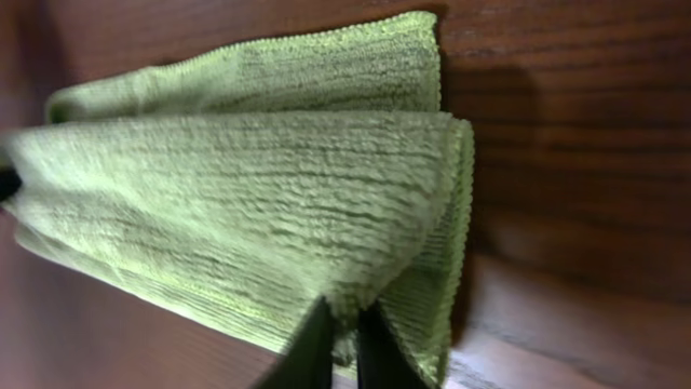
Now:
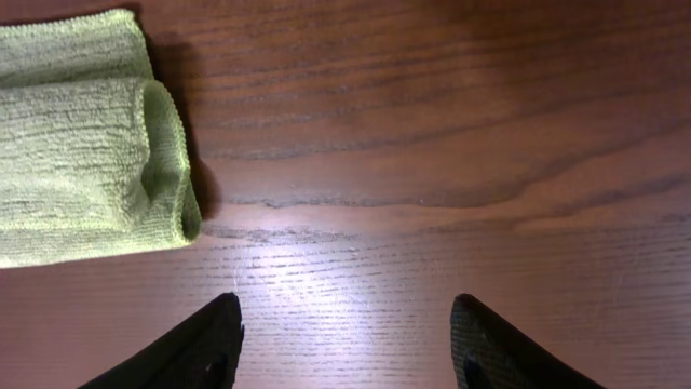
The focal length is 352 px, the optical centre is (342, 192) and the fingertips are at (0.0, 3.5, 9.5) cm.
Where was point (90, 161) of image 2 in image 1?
[336, 235]
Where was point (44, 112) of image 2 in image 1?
[292, 146]
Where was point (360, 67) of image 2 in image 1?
out of view
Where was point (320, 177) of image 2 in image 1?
out of view
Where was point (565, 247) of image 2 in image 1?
out of view
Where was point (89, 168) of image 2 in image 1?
[330, 246]
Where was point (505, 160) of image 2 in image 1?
out of view
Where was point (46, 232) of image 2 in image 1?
[221, 311]
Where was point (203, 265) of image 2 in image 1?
out of view
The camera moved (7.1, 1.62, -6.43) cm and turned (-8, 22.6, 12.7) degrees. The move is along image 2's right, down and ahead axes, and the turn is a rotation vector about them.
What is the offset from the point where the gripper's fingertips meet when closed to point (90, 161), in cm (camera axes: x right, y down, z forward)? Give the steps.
Same point in image 1: (336, 235)
Lens distortion: small
Without the rotation = (336, 235) rotated by (8, -22.6, -12.7) degrees = (195, 204)
Disparity in x = 195 − 90 = 105 px
Pixels from centre = 195 − 342 = -147 px
Depth = (focal length × move right − pixels from centre × move ahead) / disparity = (352 × 7.1 − (-147) × (-6.43)) / 105 = (2499.2 − 945.21) / 105 = 1553.99 / 105 = 14.8 cm
Right of the camera = (x − centre x) × depth / focal length = (90 − 342) × 14.8 / 352 = -10.6 cm
Down from the camera = (y − centre y) × depth / focal length = (161 − 192) × 14.8 / 352 = -1.3 cm
From the fingertips = (right, down, depth) − fingertips = (-10.6, -1.3, 14.8) − (0.0, 3.5, 9.5) = (-10.6, -4.8, 5.3) cm
Between the fingers? no
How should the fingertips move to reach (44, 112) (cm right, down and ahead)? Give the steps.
Same point in image 1: (292, 146)
Lens distortion: small
Without the rotation = (292, 146) rotated by (8, -22.6, -12.7) degrees = (112, 115)
Disparity in x = 112 − 44 = 68 px
Pixels from centre = 112 − 342 = -230 px
Depth = (focal length × move right − pixels from centre × move ahead) / disparity = (352 × 7.1 − (-230) × (-6.43)) / 68 = (2499.2 − 1478.9) / 68 = 1020.3 / 68 = 15.0 cm
Right of the camera ≈ -12.9 cm
Down from the camera ≈ -3.5 cm
From the fingertips = (right, down, depth) − fingertips = (-12.9, -3.5, 15.0) − (0.0, 3.5, 9.5) = (-12.9, -7.0, 5.5) cm
Between the fingers? no
